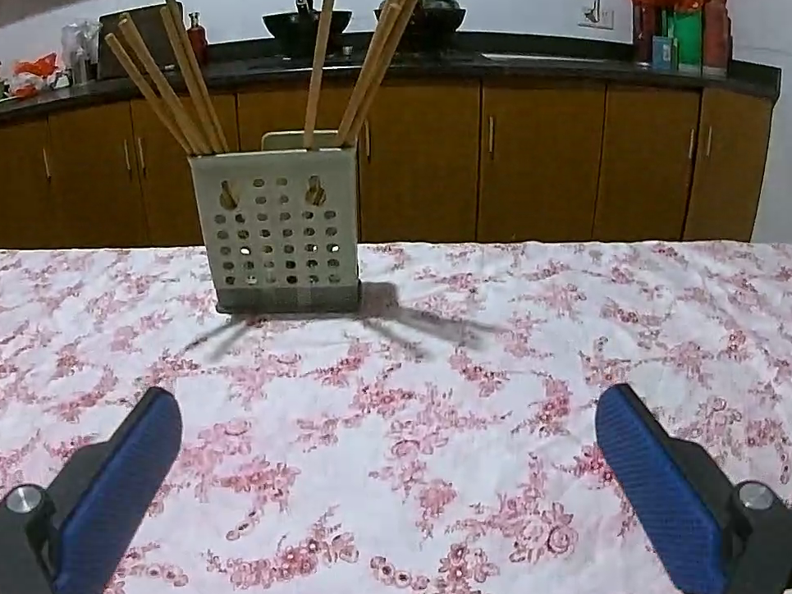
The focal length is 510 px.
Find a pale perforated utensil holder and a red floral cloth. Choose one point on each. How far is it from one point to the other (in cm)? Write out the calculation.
Pale perforated utensil holder: pixel (276, 212), depth ≈ 38.9 cm
Red floral cloth: pixel (391, 564), depth ≈ 21.0 cm
Gap in the image plane ≈ 20.2 cm
Depth gap = 38.9 − 21.0 = 17.9 cm
Distance = √(gap in the image plane² + depth gap²) = √(20.2² + 17.9²) = 27.0 cm
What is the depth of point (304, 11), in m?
1.470
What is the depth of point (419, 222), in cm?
163.3
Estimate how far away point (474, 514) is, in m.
0.236
